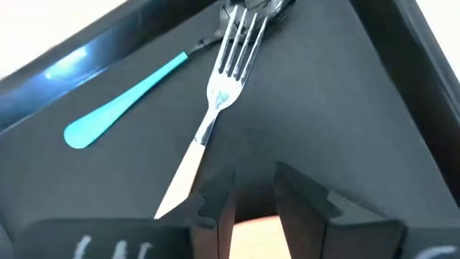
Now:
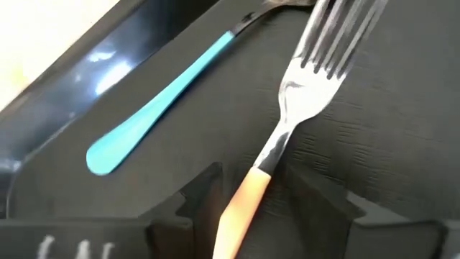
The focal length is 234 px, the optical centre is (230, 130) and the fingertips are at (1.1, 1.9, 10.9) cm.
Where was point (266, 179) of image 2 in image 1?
[202, 149]
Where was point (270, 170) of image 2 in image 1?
[205, 142]
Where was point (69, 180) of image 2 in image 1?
[47, 153]
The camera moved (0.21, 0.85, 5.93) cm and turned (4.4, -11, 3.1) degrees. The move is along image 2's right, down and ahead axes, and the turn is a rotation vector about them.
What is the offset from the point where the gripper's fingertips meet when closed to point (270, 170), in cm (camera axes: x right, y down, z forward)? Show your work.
In image 1: (205, 142)
Lens distortion: small, but the point shifts too little to triangulate reliably
Depth ~ 10.2 cm
Right of the camera = (x - centre x) * depth / focal length = (270 - 230) * 10.2 / 234 = 1.7 cm
Down from the camera = (y - centre y) * depth / focal length = (170 - 130) * 10.2 / 234 = 1.7 cm
Offset = (right, down, depth) - fingertips = (1.7, 1.7, 10.2) - (1.1, 1.9, 10.9) = (0.6, -0.2, -0.7) cm
Would the fingertips close on that exact spot? yes
